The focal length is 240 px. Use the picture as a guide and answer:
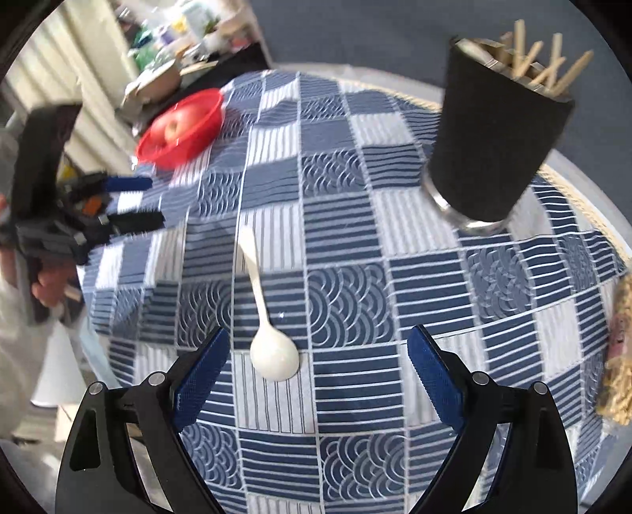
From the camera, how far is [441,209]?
0.703 feet

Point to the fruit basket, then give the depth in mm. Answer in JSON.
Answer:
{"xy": [182, 126], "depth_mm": 273}

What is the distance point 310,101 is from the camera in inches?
13.09

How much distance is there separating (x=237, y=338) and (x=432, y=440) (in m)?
0.196

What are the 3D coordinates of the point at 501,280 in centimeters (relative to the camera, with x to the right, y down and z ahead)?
(17.6, 1.7, 17.9)

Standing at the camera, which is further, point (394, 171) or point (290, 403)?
point (394, 171)

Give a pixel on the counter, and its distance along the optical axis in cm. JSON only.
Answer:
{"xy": [415, 245], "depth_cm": 21.1}

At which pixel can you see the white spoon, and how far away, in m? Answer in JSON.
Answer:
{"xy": [263, 312], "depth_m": 0.211}

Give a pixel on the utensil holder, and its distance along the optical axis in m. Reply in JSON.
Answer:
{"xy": [490, 146], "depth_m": 0.123}

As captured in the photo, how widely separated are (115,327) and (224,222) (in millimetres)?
220

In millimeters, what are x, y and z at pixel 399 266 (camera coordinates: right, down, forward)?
(75, 3, 206)

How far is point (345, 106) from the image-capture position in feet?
1.024

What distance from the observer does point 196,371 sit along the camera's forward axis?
7.8 cm

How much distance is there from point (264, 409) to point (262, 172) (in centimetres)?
26.1

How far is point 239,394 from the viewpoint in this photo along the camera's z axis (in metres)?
0.188

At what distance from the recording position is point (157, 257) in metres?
0.267

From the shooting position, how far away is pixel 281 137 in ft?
0.996

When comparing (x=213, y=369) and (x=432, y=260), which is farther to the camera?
(x=432, y=260)

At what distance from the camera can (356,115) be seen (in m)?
0.298

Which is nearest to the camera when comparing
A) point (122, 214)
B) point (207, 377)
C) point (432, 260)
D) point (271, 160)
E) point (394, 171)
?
point (207, 377)

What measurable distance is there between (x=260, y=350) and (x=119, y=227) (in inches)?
5.78
